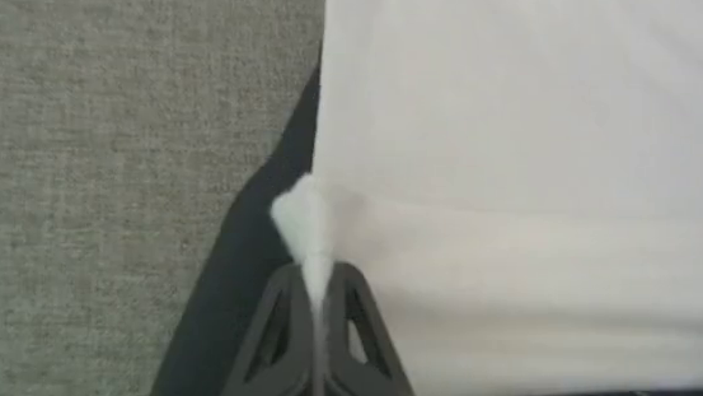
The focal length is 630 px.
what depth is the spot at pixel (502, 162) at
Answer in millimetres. 158 millimetres
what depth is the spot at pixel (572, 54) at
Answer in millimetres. 176 millimetres
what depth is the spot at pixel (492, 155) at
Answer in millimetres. 157 millimetres
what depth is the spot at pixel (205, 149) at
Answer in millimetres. 134 millimetres
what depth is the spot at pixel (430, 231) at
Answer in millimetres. 141 millimetres
